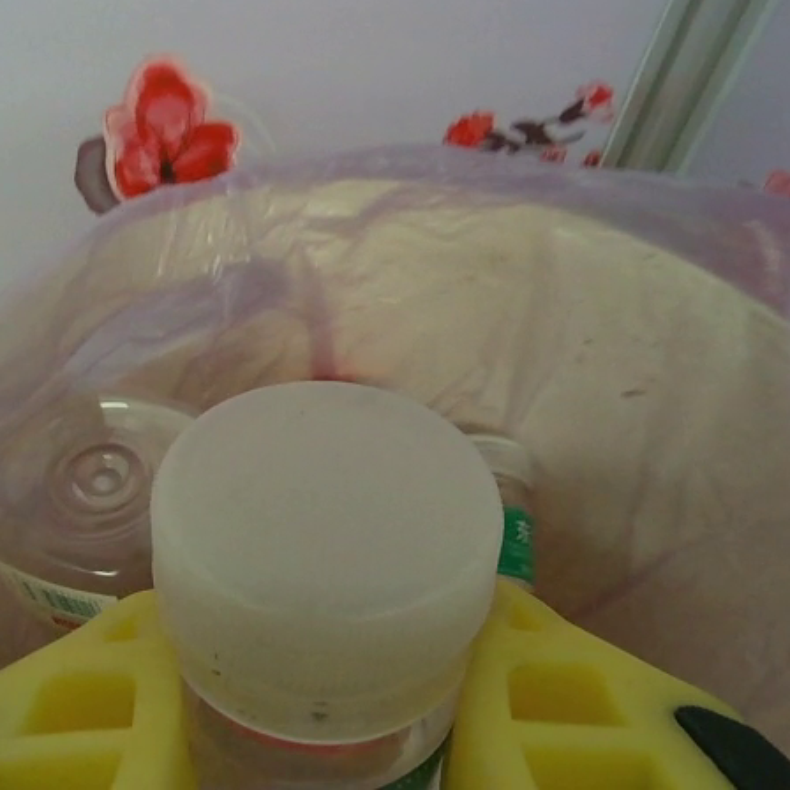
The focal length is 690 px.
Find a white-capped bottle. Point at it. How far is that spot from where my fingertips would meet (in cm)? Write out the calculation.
Where the fingertips would meet: pixel (317, 637), depth ~ 9.3 cm
White-capped bottle: pixel (327, 561), depth ~ 6.5 cm
Ahead = object depth - fingertip depth = 6.5 - 9.3 = -2.8 cm
Right of the fingertips ~ 0.0 cm
Down from the fingertips ~ -1.8 cm
Straight-line distance = sqrt(ahead**2 + right**2 + down**2) = sqrt((-2.8)**2 + 0.0**2 + (-1.8)**2) = 3.3 cm
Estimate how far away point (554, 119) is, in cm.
39.8
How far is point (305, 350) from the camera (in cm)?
27.9
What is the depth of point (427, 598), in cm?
6.3
